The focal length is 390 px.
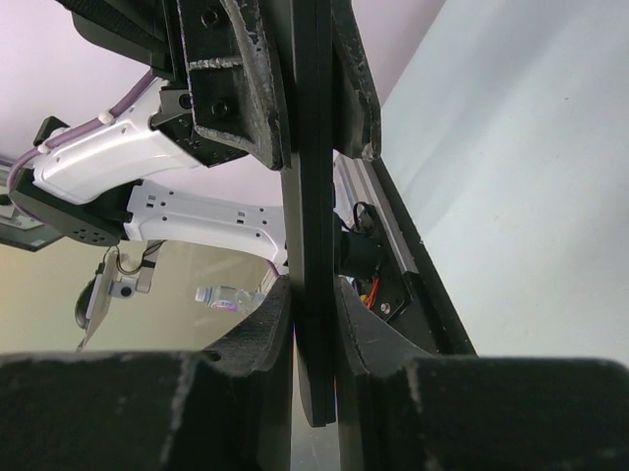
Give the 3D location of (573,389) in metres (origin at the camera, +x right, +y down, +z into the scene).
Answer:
(0.022, 0.013, 0.032)

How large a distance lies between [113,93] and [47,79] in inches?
3.88

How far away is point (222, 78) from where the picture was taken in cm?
13.7

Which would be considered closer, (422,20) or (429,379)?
(429,379)

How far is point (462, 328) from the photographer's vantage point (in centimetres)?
40.6

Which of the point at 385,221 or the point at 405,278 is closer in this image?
the point at 405,278

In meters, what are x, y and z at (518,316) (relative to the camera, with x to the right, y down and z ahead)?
(0.179, 0.071, 0.343)

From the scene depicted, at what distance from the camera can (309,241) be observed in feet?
0.340

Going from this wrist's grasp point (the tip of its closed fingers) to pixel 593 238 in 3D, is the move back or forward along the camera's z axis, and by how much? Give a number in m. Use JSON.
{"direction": "forward", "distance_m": 0.150}

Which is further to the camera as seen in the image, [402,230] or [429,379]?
[402,230]

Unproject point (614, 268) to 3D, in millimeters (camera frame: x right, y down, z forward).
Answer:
(218, 23, 280)

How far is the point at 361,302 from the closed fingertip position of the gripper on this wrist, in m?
0.042

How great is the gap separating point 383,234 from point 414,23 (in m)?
0.364

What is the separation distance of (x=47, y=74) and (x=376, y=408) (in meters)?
0.781

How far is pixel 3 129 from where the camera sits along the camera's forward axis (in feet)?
2.211

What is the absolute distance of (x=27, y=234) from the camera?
668mm

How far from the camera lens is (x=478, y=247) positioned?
15.95 inches

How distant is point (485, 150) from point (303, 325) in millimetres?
384

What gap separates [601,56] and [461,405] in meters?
0.415

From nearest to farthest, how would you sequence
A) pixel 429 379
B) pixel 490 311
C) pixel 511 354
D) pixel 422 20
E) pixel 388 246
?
pixel 429 379, pixel 511 354, pixel 490 311, pixel 388 246, pixel 422 20

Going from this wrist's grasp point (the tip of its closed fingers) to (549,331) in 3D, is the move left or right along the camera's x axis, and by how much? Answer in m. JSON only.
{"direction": "right", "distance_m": 0.192}

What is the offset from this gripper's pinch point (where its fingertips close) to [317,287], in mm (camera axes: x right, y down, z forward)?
(1, -2, -38)

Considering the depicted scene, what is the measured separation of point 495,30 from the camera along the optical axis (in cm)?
45.7

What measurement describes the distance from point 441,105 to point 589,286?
1.035 feet

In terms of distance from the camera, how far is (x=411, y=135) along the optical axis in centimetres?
57.0

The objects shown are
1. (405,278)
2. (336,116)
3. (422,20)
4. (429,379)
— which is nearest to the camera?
(429,379)

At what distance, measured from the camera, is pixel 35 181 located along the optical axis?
0.354 m
